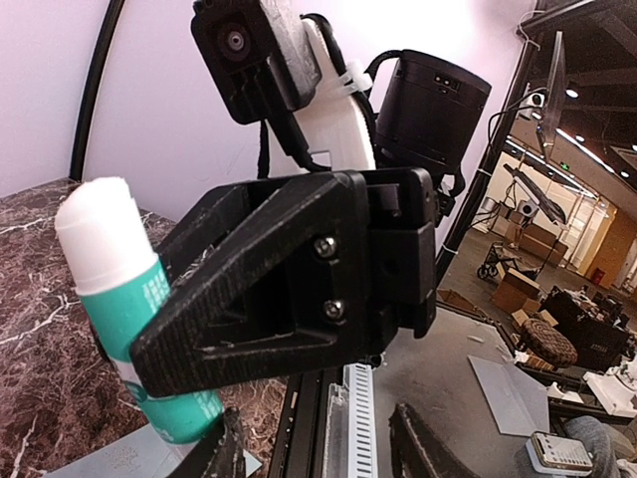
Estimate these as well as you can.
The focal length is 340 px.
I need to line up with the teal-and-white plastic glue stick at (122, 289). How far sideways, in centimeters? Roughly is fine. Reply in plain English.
The TCP must translate sideways to align with the teal-and-white plastic glue stick at (122, 289), by 4 centimeters left.
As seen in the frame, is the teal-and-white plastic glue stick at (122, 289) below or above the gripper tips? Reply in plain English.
In the frame, the teal-and-white plastic glue stick at (122, 289) is above the gripper tips.
